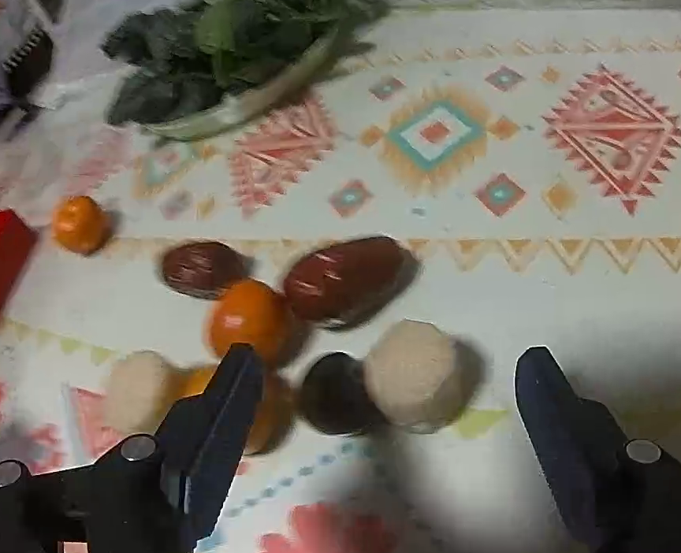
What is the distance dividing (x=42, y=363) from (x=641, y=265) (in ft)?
1.00

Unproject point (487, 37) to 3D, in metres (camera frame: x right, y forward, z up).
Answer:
(0.093, 0.273, 0.153)

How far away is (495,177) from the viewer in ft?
0.68

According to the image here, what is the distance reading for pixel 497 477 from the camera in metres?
0.14

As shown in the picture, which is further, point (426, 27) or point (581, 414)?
point (426, 27)

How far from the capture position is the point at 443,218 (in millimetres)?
204

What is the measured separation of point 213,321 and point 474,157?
0.14m

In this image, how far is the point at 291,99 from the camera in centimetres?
30.1

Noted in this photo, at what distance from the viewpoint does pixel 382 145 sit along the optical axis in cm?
24.4

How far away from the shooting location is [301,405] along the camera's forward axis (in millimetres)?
157

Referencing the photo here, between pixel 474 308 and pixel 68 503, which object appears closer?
pixel 68 503

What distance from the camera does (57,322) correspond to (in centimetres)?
25.8

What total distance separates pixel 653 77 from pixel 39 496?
0.30 m

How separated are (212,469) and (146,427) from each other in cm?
9.1

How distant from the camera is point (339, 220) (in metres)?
0.22

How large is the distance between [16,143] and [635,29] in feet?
2.11

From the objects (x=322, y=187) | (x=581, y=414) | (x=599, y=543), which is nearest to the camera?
(x=599, y=543)

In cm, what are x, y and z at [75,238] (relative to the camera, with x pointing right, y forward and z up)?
(-16.4, 26.6, 1.9)

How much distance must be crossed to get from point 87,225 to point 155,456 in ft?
0.77

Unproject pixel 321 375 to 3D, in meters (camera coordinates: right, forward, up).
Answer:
(-0.006, 0.156, -0.032)

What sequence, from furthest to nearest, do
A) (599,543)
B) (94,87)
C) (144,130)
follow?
(94,87), (144,130), (599,543)

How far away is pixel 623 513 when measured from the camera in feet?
0.21

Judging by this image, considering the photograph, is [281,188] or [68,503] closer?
[68,503]
